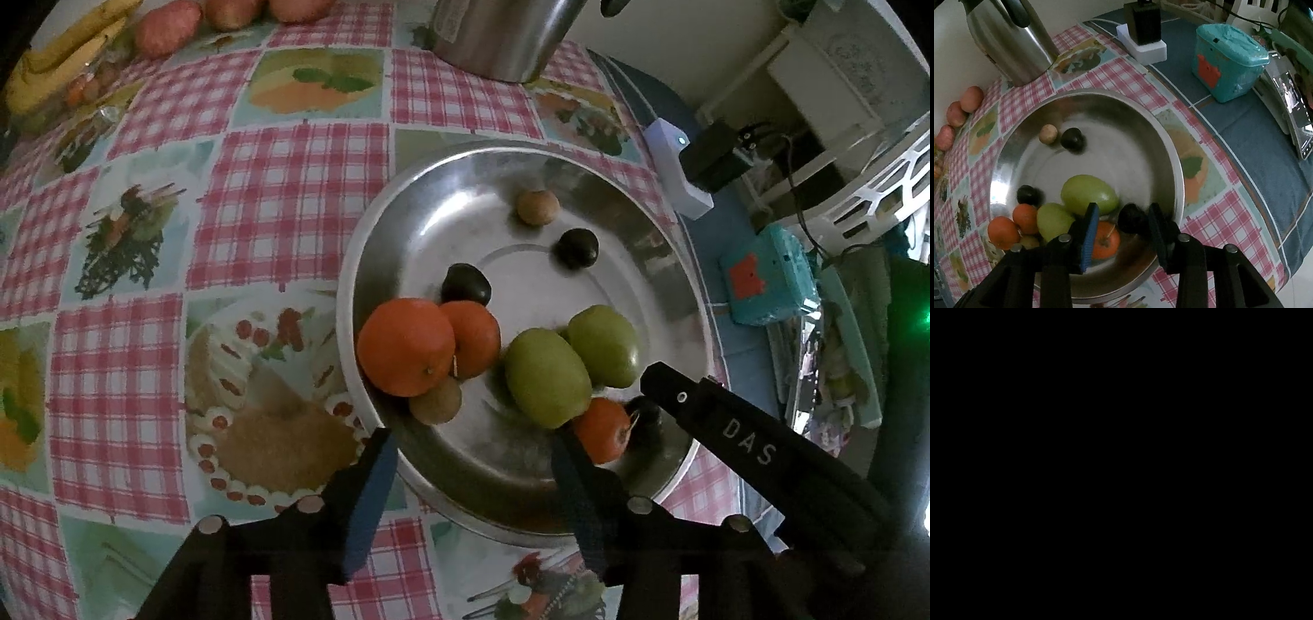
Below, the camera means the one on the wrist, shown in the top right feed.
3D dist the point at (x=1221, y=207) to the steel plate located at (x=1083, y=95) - 19.3 centimeters.
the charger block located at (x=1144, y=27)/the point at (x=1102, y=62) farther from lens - The point at (x=1102, y=62).
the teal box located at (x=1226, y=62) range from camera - 12.5 centimeters.
